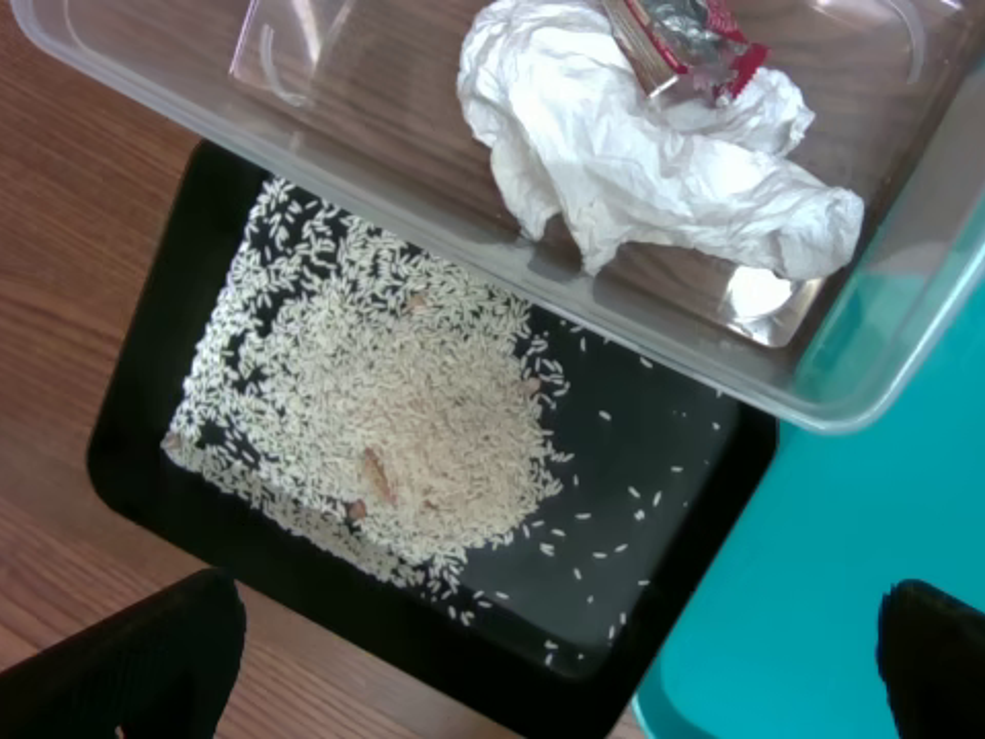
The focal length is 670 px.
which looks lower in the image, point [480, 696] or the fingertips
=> point [480, 696]
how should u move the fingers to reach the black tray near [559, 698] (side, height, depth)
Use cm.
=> left: 0.3 centimeters, then down: 21.1 centimeters, then forward: 14.8 centimeters
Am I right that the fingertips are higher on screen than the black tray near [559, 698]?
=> yes
